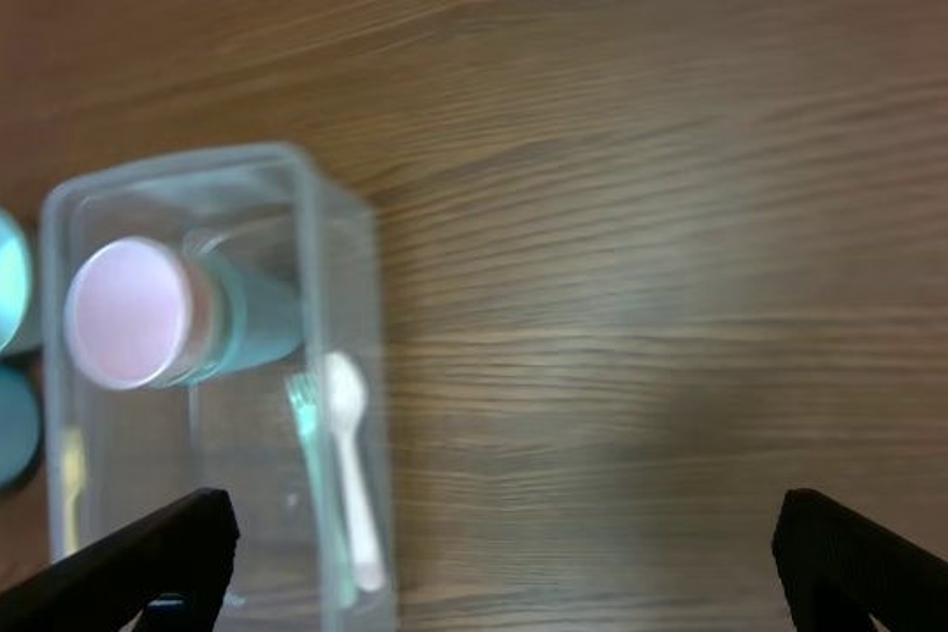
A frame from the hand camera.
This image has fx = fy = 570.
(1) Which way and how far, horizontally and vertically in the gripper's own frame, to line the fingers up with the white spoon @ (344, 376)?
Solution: 10.7 cm left, 13.3 cm down
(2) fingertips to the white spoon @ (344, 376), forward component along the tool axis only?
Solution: 26.9 cm
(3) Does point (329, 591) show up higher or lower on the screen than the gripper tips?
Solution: lower
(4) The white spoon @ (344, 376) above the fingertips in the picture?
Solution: yes
